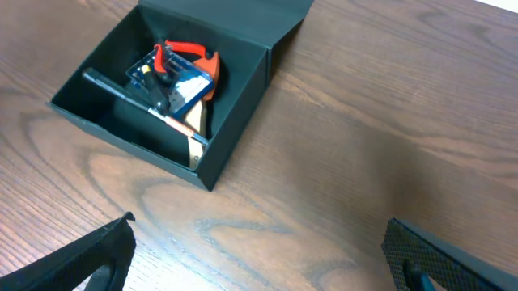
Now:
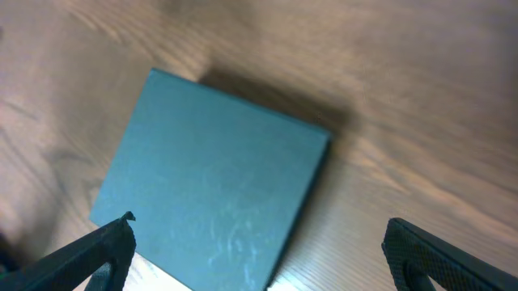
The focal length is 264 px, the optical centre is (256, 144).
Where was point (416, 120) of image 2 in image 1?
[323, 64]
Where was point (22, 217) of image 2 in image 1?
out of view
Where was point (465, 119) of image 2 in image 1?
[351, 64]
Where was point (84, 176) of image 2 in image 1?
[25, 109]
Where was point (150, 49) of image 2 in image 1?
[119, 14]
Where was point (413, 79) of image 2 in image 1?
[319, 43]
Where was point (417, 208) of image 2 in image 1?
[330, 115]
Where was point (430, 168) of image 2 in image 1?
[335, 91]
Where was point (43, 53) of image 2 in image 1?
out of view
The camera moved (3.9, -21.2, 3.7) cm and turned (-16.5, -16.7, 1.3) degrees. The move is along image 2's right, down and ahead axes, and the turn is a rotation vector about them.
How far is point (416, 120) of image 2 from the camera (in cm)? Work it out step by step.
Same point in image 1: (323, 64)
Lens distortion: small
Corrected for the turn = (323, 64) rotated by (16.5, 16.7, -1.3) degrees = (431, -53)
Disparity in y = -53 − 120 = -173 px
Pixels from centre = -53 − 144 = -197 px
Depth = (focal length × move down − pixels from centre × move ahead) ÷ disparity = (264 × (-21.2) − (-197) × 3.7) ÷ (-173) = (-5596.8 − (-728.9)) ÷ (-173) = -4867.9 ÷ (-173) = 28.1 cm
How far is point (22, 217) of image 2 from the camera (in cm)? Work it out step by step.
Same point in image 1: out of view, so can't triangulate
Depth by eye ≈ 42.1 cm
